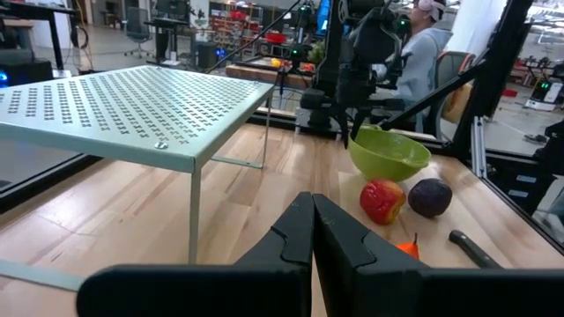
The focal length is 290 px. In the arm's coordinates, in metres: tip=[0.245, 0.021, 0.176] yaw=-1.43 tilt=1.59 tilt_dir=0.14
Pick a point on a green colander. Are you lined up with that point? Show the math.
Green colander: at (379, 159)
Spot straight below the gripper: below the picture
Gap right in the picture ≈ 0.161 m
Gap up in the picture ≈ 0.356 m
Picture right, in the arm's axes = (cos(yaw), sin(yaw)) = (cos(-1.43), sin(-1.43)) = (0.140, -0.990)
Picture up, in the arm's axes = (-sin(yaw), cos(yaw)) = (0.990, 0.140)
Move = gap right × picture right + gap up × picture up = 0.161 × (0.140, -0.990) + 0.356 × (0.990, 0.140) = (0.375, -0.110) m
Target = tip + move = (0.245, 0.021) + (0.375, -0.110) = (0.620, -0.089) m
Distance to move = √(0.375² + (-0.110)²) = 0.391 m
Lined up (within 0.02 m)? 0.391 ≥ 0.02, so no
